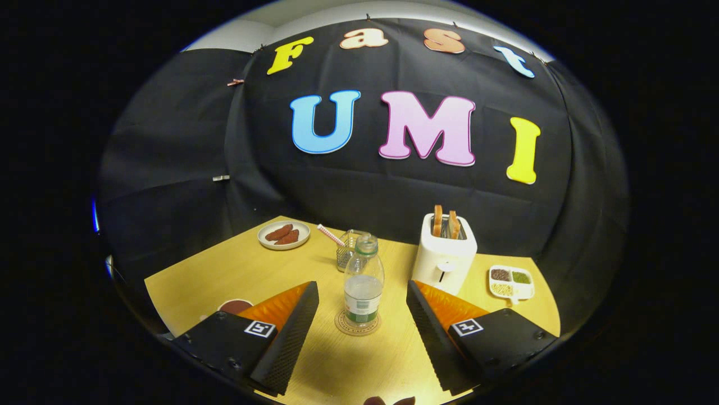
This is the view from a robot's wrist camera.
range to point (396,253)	535 mm
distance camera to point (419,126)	533 mm
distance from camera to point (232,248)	509 mm
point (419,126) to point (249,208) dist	982 mm
